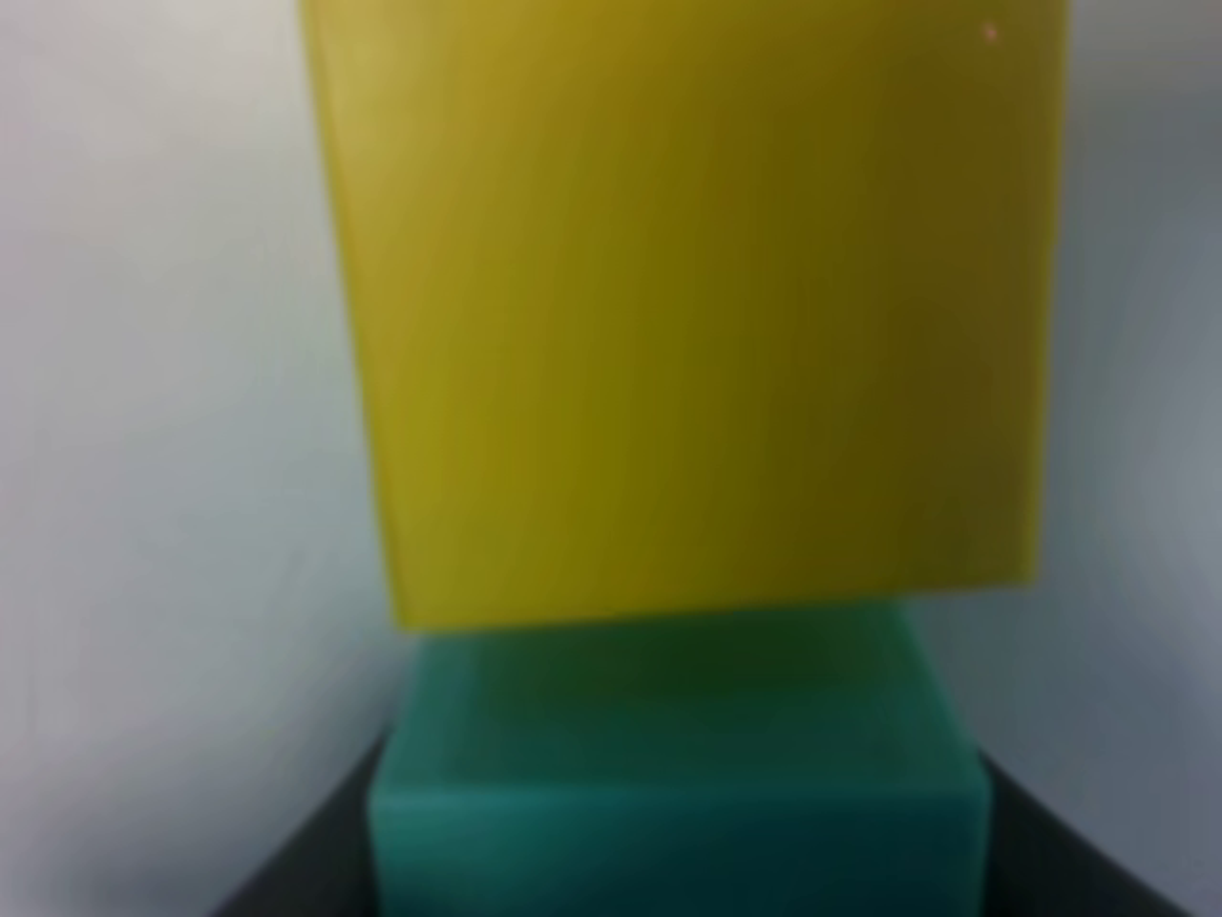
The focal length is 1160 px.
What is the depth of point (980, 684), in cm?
11.9
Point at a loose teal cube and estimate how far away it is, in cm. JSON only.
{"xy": [678, 784], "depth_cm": 8.4}
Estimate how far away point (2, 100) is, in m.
0.099
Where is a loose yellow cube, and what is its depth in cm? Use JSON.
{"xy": [688, 308], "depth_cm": 7.9}
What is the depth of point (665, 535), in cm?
8.4
